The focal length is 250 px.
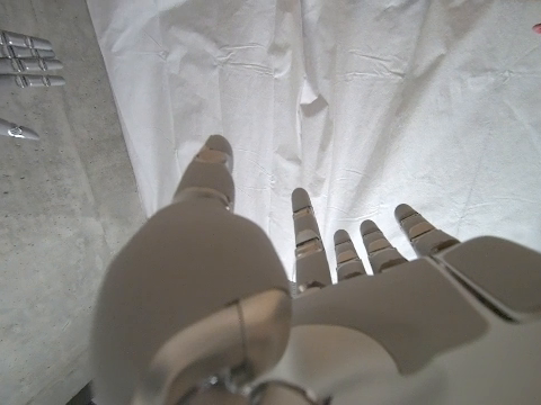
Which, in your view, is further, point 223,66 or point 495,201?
point 223,66

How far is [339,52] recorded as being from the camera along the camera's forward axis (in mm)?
619

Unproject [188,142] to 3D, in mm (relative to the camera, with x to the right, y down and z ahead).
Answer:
(-295, -203, 973)

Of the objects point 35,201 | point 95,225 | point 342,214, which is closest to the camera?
point 342,214

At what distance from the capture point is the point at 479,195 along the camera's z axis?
1.860 ft

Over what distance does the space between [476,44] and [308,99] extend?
37.7 centimetres

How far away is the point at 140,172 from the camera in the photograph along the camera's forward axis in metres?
1.156

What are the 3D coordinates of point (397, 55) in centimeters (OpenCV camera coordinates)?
(29.6, -31.3, 56.4)

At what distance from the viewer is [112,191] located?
1.147 m

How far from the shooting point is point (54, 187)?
0.974m

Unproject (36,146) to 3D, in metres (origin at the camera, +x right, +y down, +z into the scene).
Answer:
(-0.748, -0.163, 0.904)

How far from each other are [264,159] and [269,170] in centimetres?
3.9

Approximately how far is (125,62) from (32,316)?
0.946m

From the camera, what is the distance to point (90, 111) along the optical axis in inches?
39.21

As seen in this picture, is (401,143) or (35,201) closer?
(401,143)

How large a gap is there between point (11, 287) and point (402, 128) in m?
1.353

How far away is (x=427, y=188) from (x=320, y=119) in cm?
33.4

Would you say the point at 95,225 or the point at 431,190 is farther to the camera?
the point at 95,225

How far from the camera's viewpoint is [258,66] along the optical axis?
0.729m

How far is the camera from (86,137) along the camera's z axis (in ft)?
3.307

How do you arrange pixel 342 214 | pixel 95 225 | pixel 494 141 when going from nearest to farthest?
pixel 494 141 → pixel 342 214 → pixel 95 225

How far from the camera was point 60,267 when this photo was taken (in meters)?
1.069

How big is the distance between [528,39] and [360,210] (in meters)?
0.484
